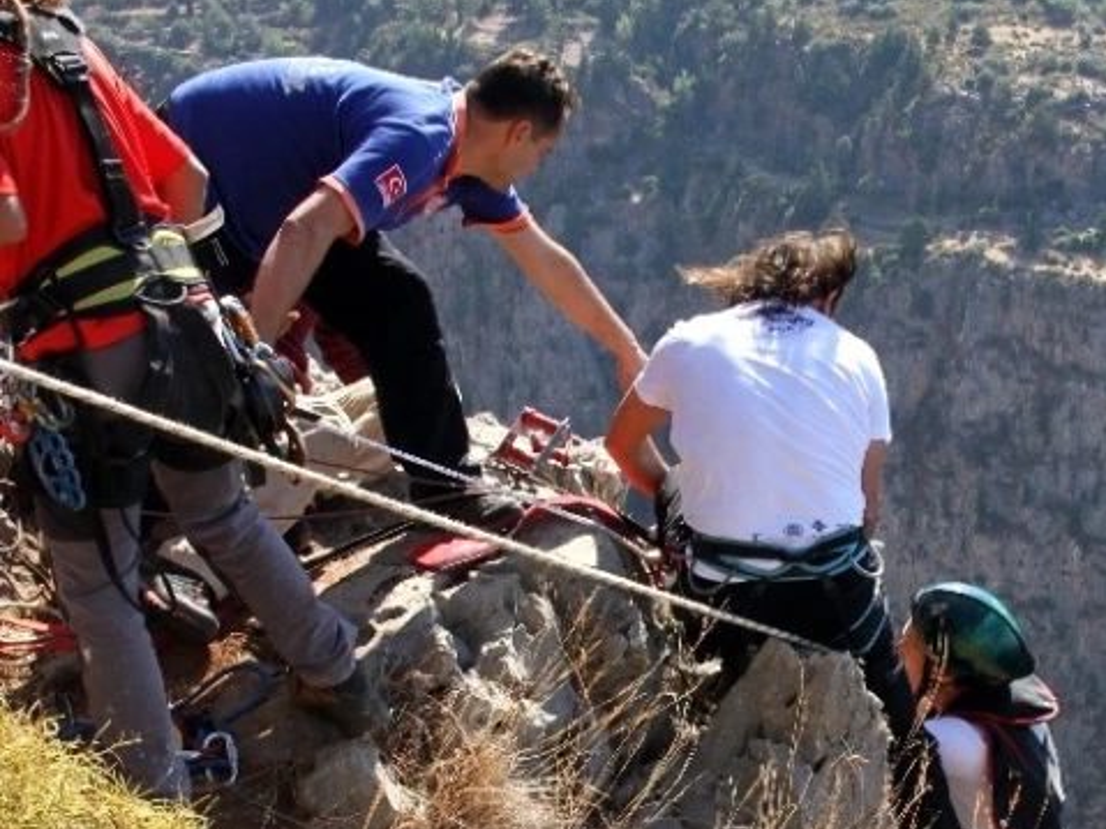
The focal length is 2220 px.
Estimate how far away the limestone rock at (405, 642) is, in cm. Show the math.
Opposite edges: (411, 575), (411, 691)
Real size: about 22.5 cm
Size in the image = 691 - 575 = 116 px
Depth = focal length * real size / size in the image = 2220 * 22.5 / 116 = 430.6 cm
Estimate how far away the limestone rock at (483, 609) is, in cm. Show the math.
Opposite edges: (444, 626), (532, 589)
Real size: about 19.3 cm
Size in the image = sqrt((532 - 444)^2 + (626 - 589)^2) = 95 px
Depth = focal length * real size / size in the image = 2220 * 19.3 / 95 = 451.0 cm
